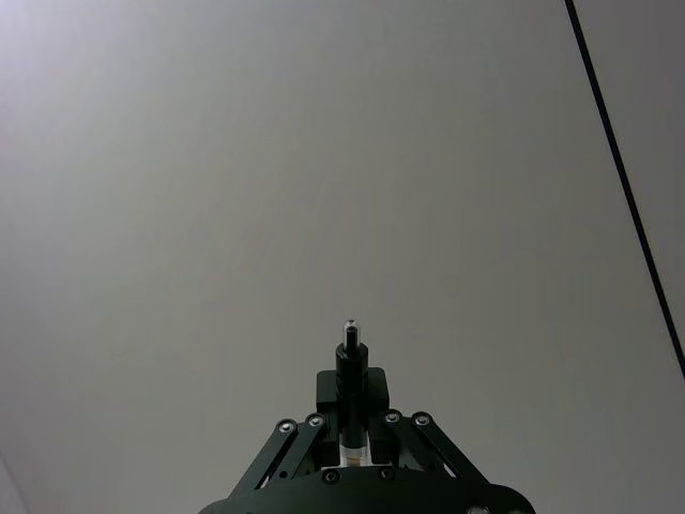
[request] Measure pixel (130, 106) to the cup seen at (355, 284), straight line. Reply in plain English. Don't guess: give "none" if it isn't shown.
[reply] none
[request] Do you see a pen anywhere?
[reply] yes
